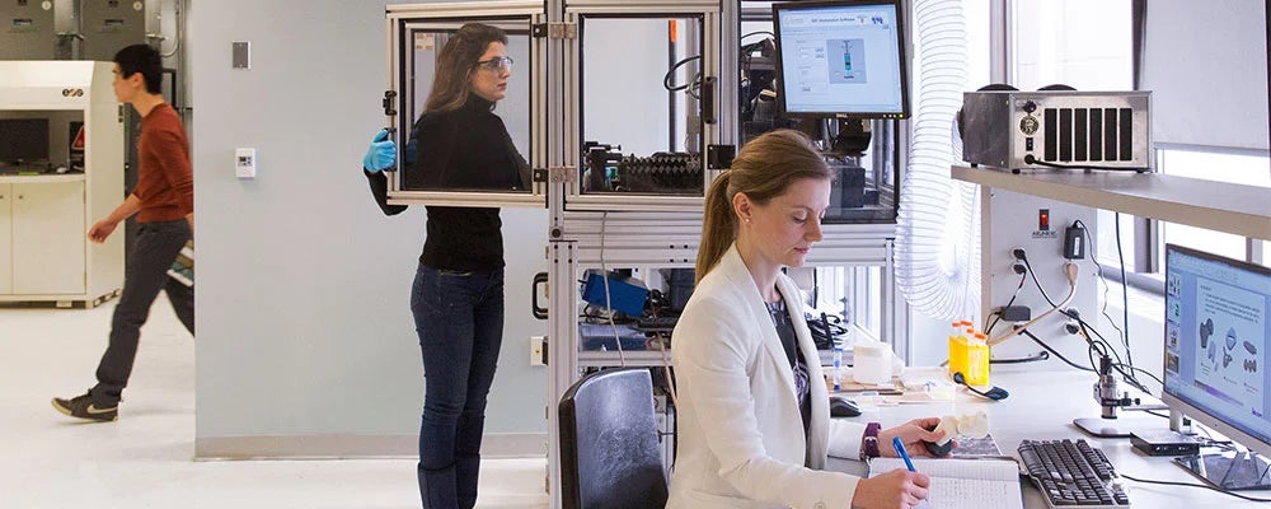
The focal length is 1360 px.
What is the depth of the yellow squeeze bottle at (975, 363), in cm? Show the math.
Edges: (979, 333), (975, 387)
Real size ≈ 11.9 cm
Apparent size = √((979 - 975)² + (387 - 333)²) = 54 px
Depth = focal length · real size / apparent size = 1360 · 11.9 / 54 = 299.7 cm
